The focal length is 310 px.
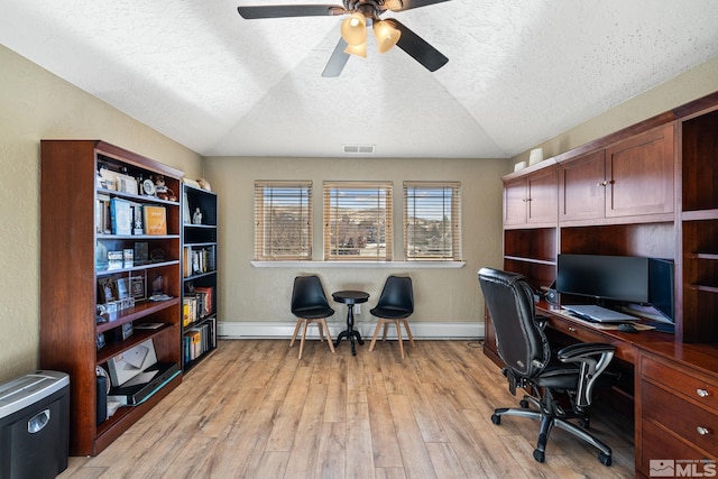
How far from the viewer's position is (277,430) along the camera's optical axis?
7.19 feet

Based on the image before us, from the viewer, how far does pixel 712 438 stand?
138 centimetres

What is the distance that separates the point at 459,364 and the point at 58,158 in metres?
3.75

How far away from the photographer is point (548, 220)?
9.23ft

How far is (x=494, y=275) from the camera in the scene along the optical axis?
6.84 ft

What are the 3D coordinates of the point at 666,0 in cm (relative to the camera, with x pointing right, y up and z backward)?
(167, 130, -168)

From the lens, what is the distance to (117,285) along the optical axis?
97.7 inches

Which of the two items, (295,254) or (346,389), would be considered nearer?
(346,389)

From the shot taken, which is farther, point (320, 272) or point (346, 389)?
point (320, 272)

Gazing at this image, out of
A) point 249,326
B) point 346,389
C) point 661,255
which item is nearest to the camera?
point 661,255

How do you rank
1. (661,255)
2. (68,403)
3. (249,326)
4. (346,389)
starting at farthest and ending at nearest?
(249,326), (346,389), (661,255), (68,403)

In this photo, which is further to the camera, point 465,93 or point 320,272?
point 320,272

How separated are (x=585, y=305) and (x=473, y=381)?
1.18 m

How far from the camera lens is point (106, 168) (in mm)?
2367

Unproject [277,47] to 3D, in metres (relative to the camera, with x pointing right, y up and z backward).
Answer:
(-0.65, 1.54, -2.48)

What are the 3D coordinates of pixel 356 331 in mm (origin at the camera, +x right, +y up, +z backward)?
(-35, -1144, -3846)

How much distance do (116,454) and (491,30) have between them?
3.79m

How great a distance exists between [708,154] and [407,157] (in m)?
2.79

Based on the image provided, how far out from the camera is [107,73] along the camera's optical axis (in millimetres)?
2209

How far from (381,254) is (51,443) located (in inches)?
129

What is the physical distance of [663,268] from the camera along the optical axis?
6.84ft

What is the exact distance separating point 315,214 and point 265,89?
1.62 metres

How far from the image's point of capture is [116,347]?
88.8 inches
